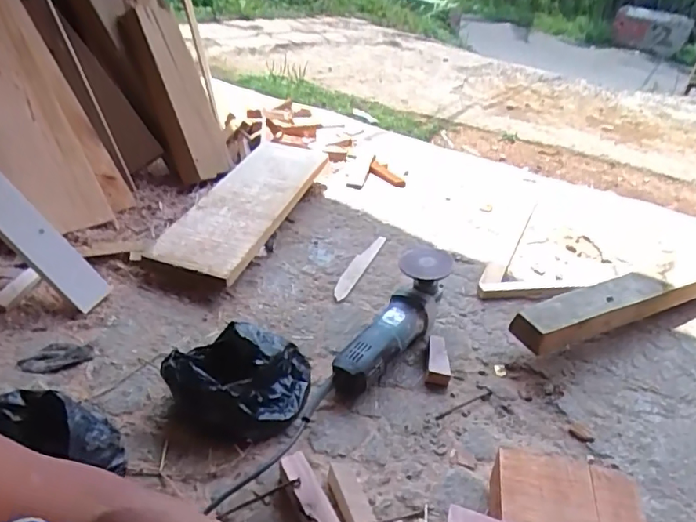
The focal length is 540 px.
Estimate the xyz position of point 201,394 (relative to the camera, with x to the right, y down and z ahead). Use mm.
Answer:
(-182, 166, 670)

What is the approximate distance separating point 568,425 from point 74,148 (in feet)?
3.184

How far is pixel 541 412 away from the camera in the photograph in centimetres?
76.6

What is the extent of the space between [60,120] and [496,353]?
0.895m

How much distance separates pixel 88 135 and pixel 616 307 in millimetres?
1014

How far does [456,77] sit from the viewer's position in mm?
2757

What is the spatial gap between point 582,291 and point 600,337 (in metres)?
0.093

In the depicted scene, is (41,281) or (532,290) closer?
(41,281)

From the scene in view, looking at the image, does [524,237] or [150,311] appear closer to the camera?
[150,311]

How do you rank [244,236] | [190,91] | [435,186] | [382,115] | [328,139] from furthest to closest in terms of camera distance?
[382,115]
[328,139]
[435,186]
[190,91]
[244,236]

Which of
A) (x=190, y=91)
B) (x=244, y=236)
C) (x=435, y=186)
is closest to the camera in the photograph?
(x=244, y=236)

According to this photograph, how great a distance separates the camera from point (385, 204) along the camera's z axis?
122.4cm

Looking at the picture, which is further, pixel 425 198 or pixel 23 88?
pixel 425 198

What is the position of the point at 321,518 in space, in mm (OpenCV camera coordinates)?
(-28, 272, 566)

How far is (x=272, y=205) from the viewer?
105.9 cm

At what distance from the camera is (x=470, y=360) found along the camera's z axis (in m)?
0.842

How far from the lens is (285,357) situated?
72.6 centimetres

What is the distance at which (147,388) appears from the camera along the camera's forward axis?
0.737 meters

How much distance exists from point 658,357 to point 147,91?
1.101 metres

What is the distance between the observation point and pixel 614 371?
834 millimetres

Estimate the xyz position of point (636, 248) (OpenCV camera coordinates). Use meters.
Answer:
(0.625, -0.028, 1.153)

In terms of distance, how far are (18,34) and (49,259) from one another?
487 millimetres

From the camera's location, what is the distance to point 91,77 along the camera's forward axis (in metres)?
1.133
